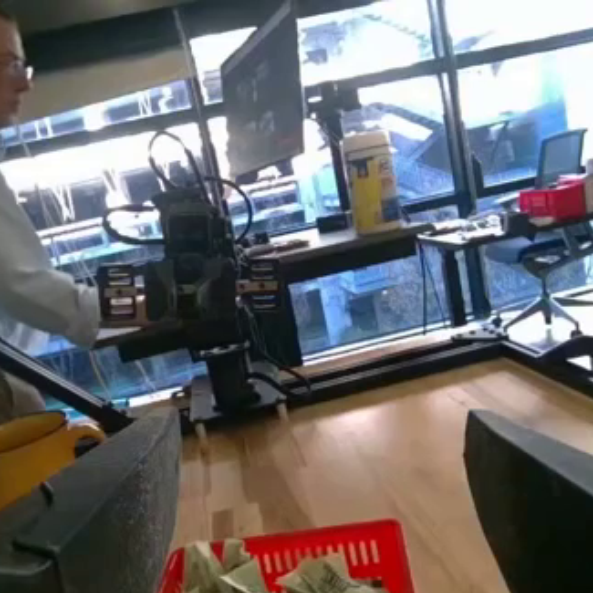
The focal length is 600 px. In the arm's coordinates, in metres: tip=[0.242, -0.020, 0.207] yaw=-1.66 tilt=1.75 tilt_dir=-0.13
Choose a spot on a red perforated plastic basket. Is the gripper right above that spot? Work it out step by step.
Red perforated plastic basket: pixel (367, 540)
Going straight down, the gripper lands: below the picture
Gap right in the picture ≈ 0.011 m
Gap up in the picture ≈ 0.240 m
Picture right, in the arm's axes = (cos(yaw), sin(yaw)) = (cos(-1.66), sin(-1.66)) = (-0.089, -0.996)
Picture up, in the arm's axes = (-sin(yaw), cos(yaw)) = (0.996, -0.089)
Move = gap right × picture right + gap up × picture up = 0.011 × (-0.089, -0.996) + 0.240 × (0.996, -0.089) = (0.238, -0.032) m
New position = tip + move = (0.242, -0.020) + (0.238, -0.032) = (0.480, -0.052) m
Distance to move = √(0.238² + (-0.032)²) = 0.240 m
Lined up (within 0.02 m)? 0.240 ≥ 0.02, so no
